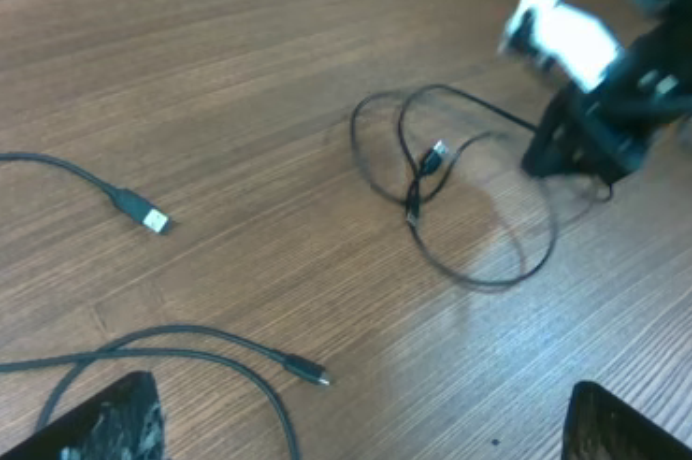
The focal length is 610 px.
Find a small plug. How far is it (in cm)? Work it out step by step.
Position in the image: (131, 202)
Endpoints: (114, 193), (169, 229)
Span in the image = sqrt((169 - 114)^2 + (229 - 193)^2) = 66 px
True span ≈ 4.4 cm
Depth = focal length * true span / span in the image = 610 * 4.4 / 66 = 40.7 cm
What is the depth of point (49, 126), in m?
0.410
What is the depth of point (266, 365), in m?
0.376
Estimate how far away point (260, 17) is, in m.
0.529
